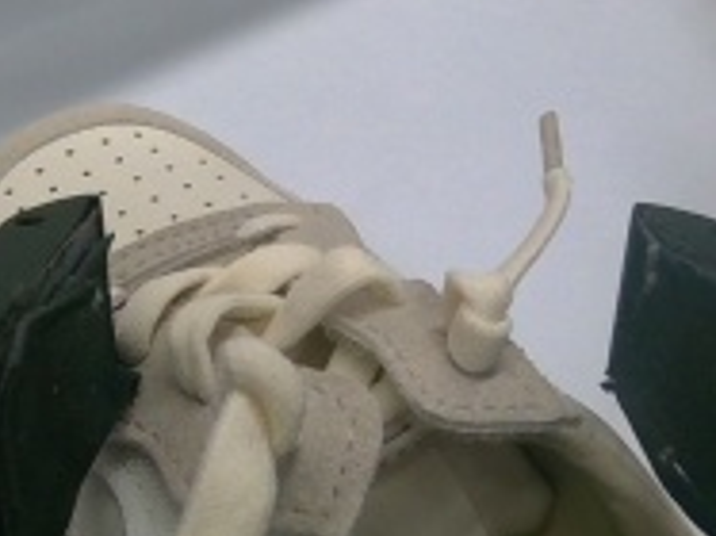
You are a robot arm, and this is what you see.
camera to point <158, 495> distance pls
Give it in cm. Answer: 8.1 cm.
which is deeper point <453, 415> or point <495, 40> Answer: Point <495, 40>.
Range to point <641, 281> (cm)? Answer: 9.9 cm.
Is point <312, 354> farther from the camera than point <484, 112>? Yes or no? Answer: No.
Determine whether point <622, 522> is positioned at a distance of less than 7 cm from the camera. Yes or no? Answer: No.
